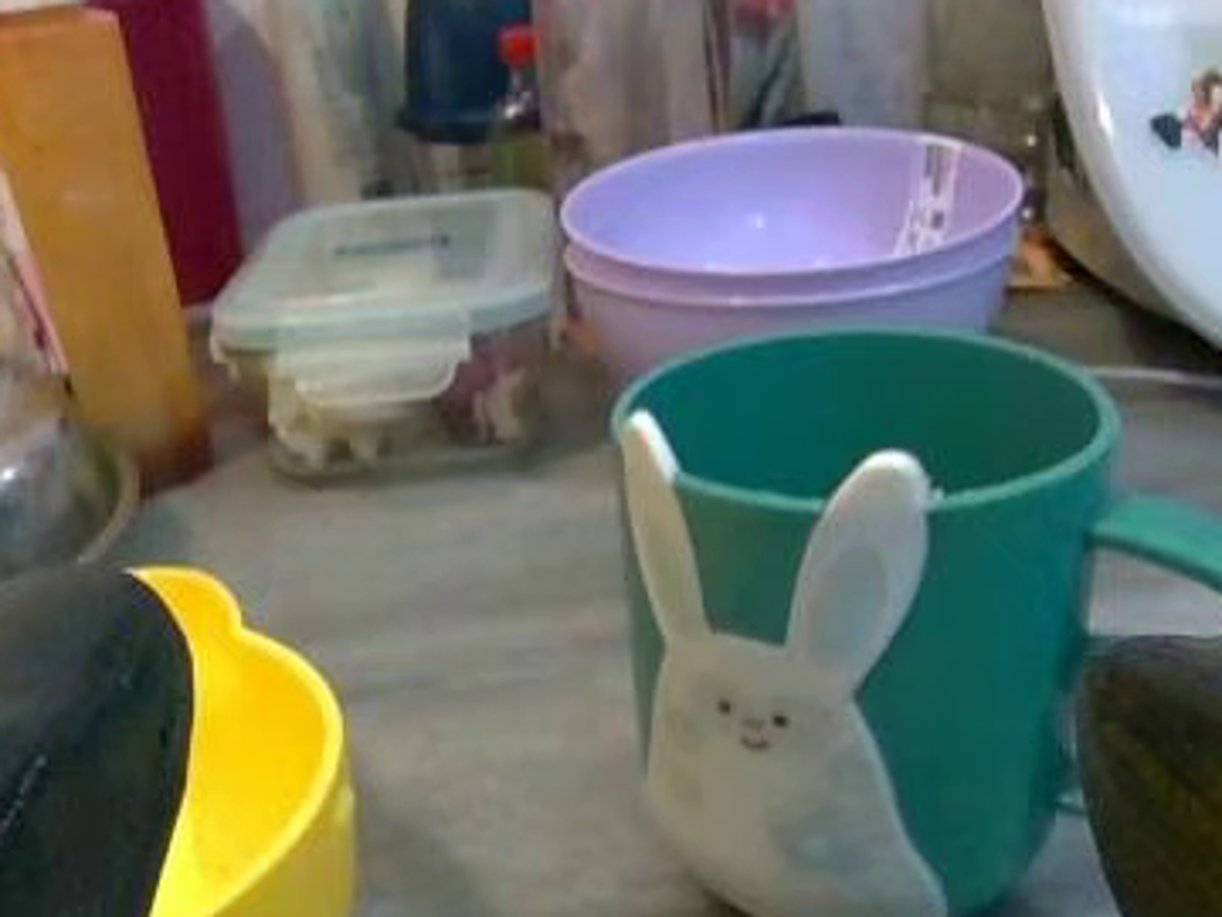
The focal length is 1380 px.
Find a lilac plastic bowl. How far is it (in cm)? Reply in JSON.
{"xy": [785, 208], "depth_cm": 47.6}
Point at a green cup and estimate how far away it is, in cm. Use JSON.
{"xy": [867, 514], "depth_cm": 19.0}
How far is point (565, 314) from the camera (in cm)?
48.0
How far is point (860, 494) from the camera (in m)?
0.188
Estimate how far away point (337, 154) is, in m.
0.641
